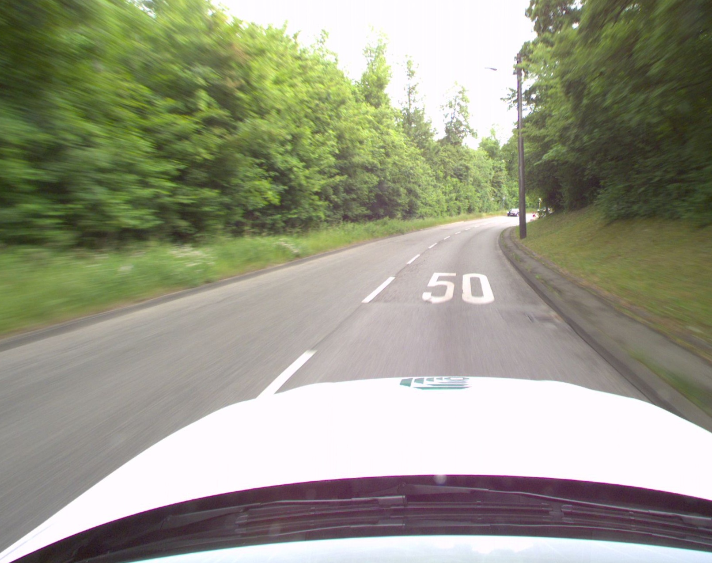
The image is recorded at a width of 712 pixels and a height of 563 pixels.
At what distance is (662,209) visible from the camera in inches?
408

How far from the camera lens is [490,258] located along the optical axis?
15.0 metres

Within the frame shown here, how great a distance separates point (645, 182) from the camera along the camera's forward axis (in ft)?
36.0

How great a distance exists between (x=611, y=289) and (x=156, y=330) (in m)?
7.06

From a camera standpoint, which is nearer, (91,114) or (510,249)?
(91,114)

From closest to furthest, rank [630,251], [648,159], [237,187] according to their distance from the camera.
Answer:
[630,251] < [648,159] < [237,187]

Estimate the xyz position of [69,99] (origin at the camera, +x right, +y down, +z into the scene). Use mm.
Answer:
(-5321, -3438, 8723)

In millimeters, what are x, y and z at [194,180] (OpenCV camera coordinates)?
(-4705, -3027, 13497)

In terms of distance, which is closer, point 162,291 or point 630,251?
point 162,291

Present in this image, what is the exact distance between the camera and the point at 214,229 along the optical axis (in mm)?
13627

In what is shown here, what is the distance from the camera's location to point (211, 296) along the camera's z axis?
866 centimetres

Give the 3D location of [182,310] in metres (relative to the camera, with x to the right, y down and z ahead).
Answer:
(-2.65, 0.40, 7.50)

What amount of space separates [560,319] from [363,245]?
15.0 m

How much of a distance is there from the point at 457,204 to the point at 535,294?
46.0 metres

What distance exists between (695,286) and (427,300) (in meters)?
4.34

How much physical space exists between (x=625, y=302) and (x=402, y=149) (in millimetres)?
28603

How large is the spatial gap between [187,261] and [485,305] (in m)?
6.17

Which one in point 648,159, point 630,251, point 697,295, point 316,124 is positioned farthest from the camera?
point 316,124

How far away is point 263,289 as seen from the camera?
934cm

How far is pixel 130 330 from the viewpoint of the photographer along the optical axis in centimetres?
637

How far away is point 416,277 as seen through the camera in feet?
35.6

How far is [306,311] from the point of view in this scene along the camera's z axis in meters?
7.32

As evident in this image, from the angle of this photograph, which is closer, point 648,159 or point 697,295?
point 697,295
